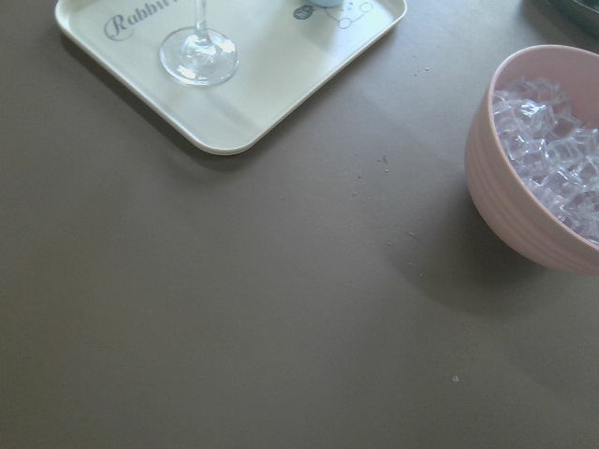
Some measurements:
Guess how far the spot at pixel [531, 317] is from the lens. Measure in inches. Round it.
14 in

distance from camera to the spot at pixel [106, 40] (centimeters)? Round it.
38 cm

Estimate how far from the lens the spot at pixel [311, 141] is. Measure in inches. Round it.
15 in

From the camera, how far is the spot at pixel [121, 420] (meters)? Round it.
0.27 m

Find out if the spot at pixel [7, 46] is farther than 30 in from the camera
no

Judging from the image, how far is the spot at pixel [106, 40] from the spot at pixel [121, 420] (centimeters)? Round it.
31 cm

